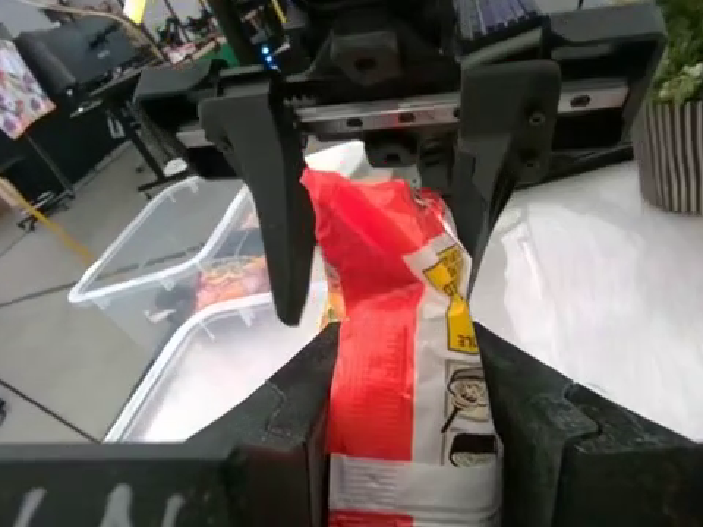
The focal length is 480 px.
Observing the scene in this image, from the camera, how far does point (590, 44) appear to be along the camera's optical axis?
0.139 metres

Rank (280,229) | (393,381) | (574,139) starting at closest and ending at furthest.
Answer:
1. (393,381)
2. (280,229)
3. (574,139)

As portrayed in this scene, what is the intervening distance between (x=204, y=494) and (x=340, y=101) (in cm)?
16.3

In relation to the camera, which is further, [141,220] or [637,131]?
[141,220]

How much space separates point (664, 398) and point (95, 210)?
532.8cm

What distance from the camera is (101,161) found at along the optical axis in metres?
5.616

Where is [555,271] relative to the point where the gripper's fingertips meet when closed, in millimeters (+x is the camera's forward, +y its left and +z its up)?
(350, -187, 12)

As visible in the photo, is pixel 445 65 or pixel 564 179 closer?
pixel 445 65

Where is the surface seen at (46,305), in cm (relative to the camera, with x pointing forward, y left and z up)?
(344.0, 218.5, -29.9)

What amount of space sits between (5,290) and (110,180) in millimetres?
1712

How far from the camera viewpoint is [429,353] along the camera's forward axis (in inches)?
3.00

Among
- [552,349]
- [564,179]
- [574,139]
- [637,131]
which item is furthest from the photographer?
[564,179]

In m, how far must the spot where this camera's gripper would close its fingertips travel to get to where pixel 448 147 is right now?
0.109

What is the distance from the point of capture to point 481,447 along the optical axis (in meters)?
0.071

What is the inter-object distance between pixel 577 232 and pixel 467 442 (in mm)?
477

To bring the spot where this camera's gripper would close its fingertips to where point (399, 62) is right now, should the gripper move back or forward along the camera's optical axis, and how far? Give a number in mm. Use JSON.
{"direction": "forward", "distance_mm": 52}

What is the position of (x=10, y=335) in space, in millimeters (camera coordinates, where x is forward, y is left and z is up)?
(3229, 2287, -488)

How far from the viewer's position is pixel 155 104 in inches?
6.95

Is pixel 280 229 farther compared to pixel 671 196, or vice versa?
pixel 671 196

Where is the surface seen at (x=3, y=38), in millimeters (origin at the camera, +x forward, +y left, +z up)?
(4812, 3459, 2239)

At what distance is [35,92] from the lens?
490.9 centimetres

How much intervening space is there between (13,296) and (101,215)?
1.066m

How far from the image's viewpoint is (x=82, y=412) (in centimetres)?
217.1

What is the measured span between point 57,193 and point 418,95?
6.266 m

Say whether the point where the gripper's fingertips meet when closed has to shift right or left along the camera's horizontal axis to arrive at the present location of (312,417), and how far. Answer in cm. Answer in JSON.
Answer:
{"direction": "left", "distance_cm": 1.9}

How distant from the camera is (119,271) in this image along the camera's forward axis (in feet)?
1.841

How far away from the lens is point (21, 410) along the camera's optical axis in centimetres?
247.1
